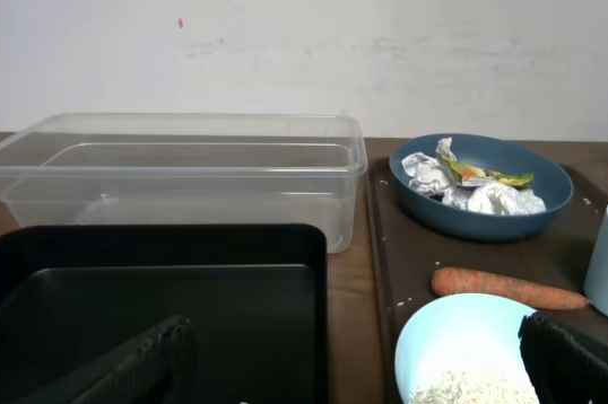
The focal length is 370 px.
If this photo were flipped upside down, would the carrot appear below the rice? yes
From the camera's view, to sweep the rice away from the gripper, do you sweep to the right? yes
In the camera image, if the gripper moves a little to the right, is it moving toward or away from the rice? toward
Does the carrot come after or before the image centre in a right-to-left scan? before
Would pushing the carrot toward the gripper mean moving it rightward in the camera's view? no
